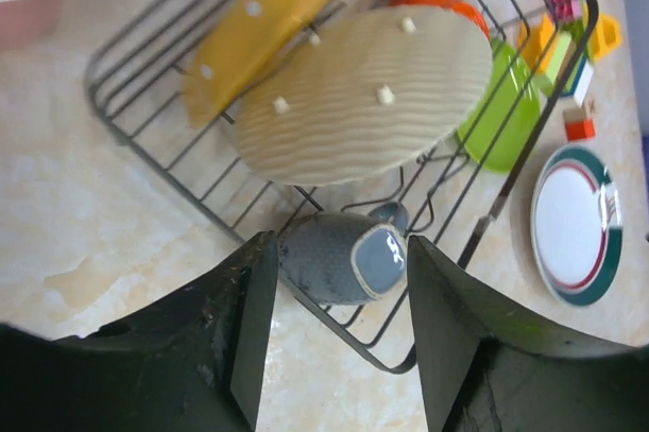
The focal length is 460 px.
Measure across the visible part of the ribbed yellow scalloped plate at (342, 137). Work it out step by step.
True size ≈ 17.0 cm
Opposite edges: (241, 156), (484, 35)
Size in the image = √((484 − 241)² + (156 − 35)²) = 271 px
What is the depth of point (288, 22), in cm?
18.8
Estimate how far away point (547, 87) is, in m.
0.550
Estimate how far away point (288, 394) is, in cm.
36.4
